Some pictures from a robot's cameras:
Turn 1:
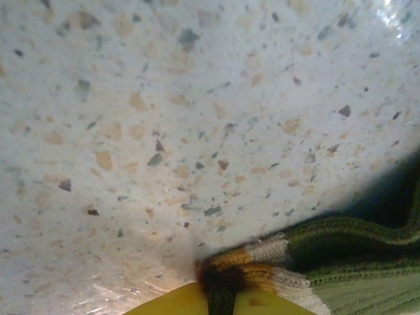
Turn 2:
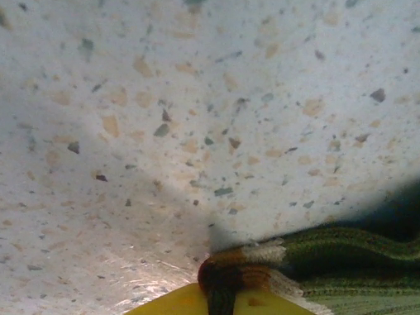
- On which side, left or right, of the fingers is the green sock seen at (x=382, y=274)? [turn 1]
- Right.
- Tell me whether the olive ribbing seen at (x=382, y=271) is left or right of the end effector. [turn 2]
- Right.
